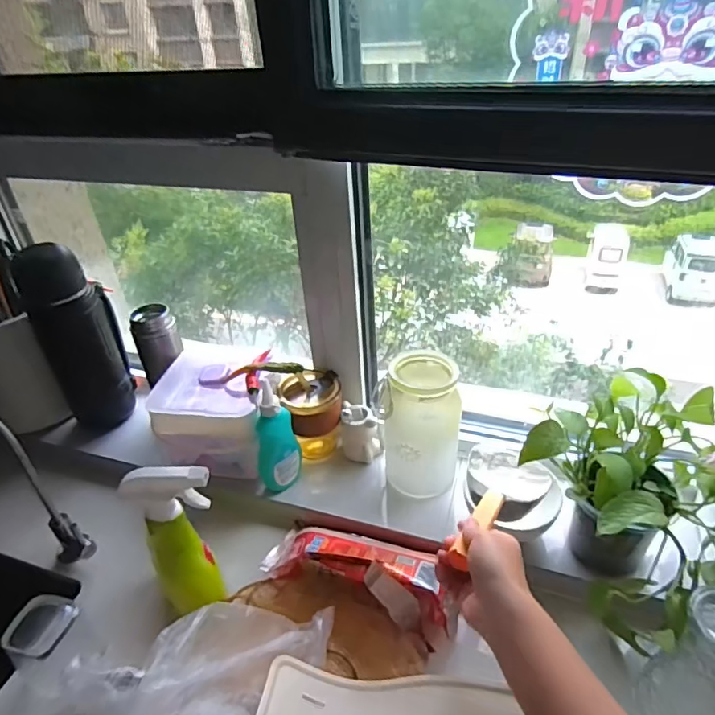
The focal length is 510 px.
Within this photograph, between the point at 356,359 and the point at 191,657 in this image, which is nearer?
the point at 191,657

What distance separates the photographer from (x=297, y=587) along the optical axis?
59.3 centimetres

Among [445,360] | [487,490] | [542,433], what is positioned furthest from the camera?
[445,360]

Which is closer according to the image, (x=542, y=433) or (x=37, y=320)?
(x=542, y=433)

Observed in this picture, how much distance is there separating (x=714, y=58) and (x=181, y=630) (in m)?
0.670

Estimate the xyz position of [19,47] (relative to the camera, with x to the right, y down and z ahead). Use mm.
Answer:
(-491, -450, 744)

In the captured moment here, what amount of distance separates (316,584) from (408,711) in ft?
0.530

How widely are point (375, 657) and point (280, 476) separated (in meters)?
0.248

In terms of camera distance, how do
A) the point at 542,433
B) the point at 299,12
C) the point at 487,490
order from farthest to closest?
the point at 487,490 → the point at 542,433 → the point at 299,12

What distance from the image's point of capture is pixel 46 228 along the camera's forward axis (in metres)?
0.956

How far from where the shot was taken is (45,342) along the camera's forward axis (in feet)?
2.453

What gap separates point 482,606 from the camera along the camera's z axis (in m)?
0.413

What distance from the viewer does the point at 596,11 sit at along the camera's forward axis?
1.418 ft

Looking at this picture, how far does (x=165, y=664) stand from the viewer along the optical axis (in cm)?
43.1

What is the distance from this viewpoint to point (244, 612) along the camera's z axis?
1.683 feet

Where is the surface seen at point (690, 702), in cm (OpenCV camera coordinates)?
(28.1, 29.2, 43.5)

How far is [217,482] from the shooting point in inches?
27.32

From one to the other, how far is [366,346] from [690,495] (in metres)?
0.425

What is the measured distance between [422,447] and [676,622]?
0.300m

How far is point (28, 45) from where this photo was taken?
2.455 feet

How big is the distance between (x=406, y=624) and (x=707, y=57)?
605 millimetres

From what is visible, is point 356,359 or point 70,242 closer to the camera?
point 356,359

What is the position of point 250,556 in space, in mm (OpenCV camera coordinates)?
(-142, 265, 684)
